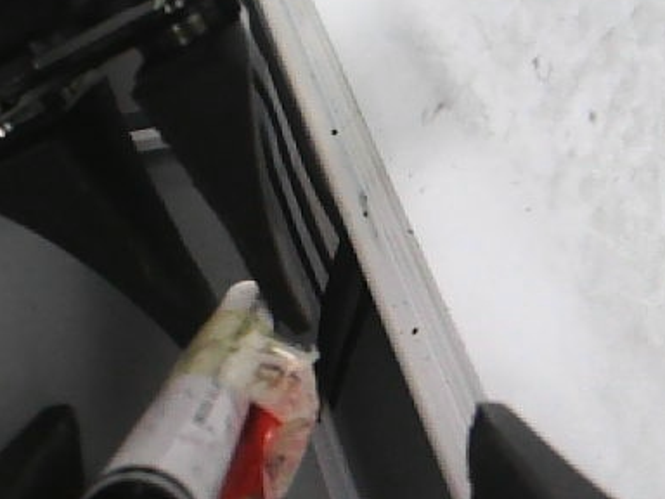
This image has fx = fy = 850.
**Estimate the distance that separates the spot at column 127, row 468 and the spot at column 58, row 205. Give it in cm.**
7.3cm

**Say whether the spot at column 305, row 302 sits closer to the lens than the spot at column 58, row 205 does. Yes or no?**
no

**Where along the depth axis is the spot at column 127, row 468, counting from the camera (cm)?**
10.5cm

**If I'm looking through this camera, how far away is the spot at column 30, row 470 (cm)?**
9.0cm

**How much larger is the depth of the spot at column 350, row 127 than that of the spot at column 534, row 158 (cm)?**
4.7cm

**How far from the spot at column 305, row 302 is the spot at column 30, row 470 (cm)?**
10.6cm

